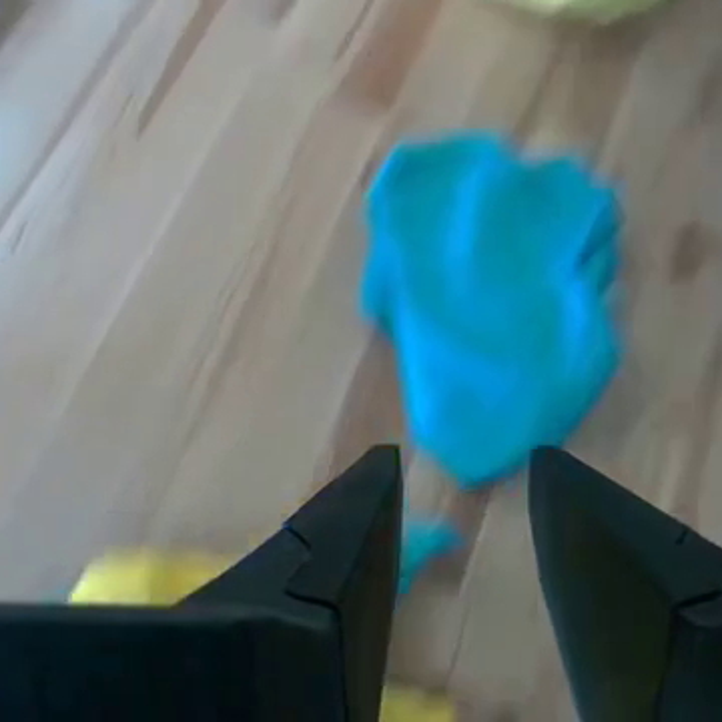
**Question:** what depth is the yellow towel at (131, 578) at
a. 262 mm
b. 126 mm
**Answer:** a

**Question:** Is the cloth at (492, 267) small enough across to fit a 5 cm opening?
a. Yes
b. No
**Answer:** b

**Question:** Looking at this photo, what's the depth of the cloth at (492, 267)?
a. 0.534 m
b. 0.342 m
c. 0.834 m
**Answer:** b

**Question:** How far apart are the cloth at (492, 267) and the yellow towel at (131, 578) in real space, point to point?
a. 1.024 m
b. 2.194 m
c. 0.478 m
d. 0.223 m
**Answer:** d

